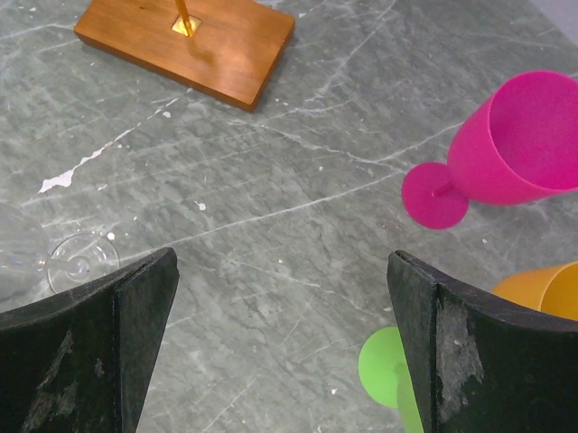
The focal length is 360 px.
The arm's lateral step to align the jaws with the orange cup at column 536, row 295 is 14.3 cm right.
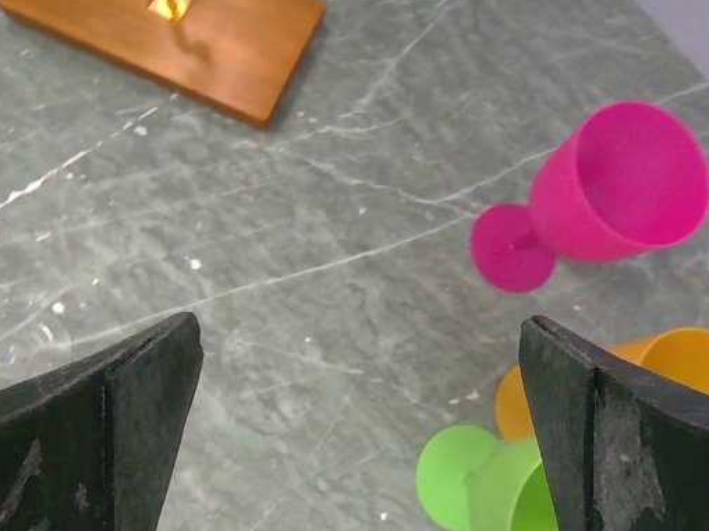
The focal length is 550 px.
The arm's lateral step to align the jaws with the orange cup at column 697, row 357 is 17.1 cm right.
